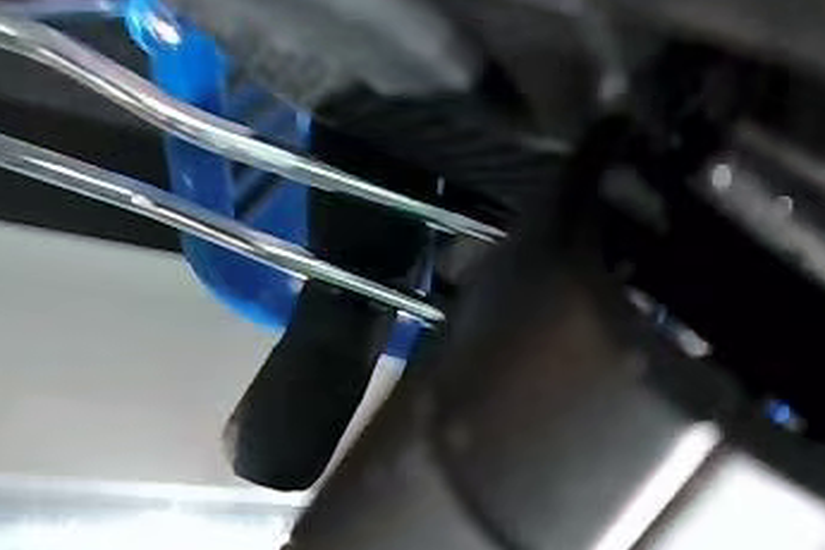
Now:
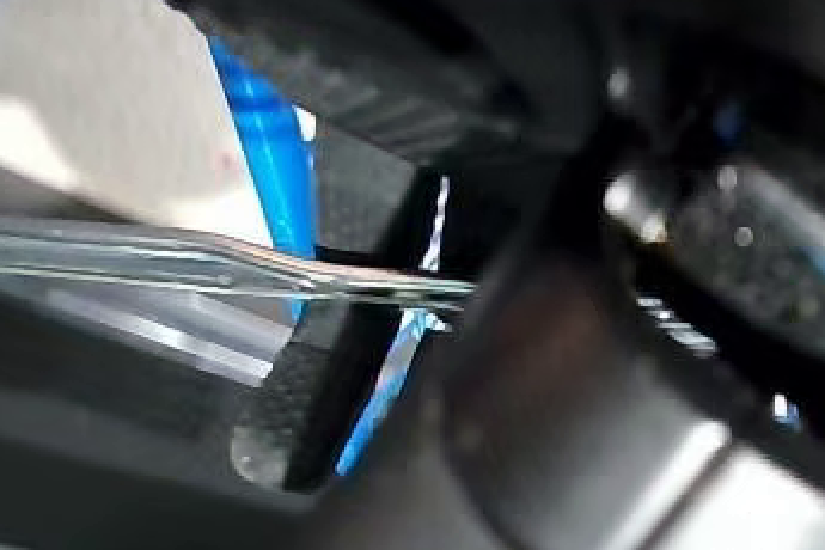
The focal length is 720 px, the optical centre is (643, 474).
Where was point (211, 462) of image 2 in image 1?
hidden
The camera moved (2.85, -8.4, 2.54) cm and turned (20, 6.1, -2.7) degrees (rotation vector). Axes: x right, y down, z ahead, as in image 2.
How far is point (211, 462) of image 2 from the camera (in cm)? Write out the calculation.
Same point in image 1: hidden, so can't triangulate
Estimated depth: about 63.7 cm
